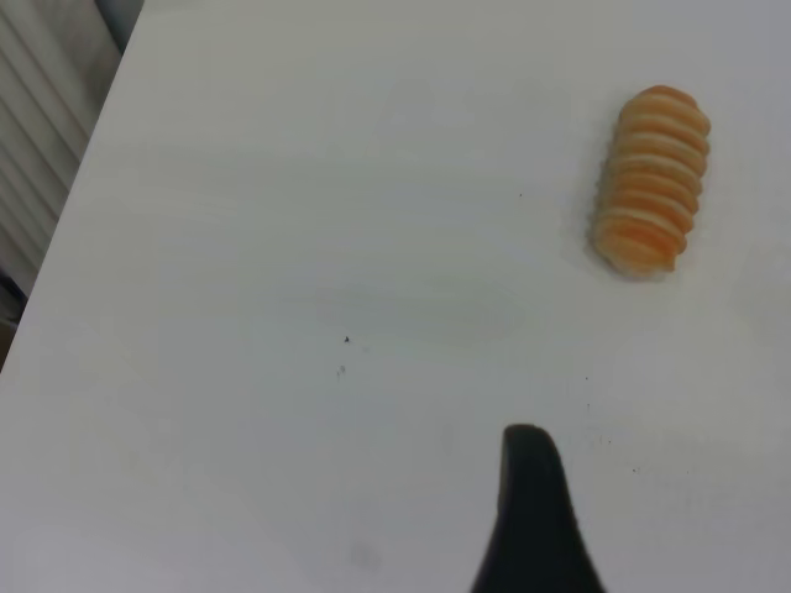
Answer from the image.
Operator: Check whether the bread measures more than 10 cm from side to side.
Robot: Nope
Operator: Tell me the distance between the camera and the bread. I need it in cm.
Robot: Around 49 cm.
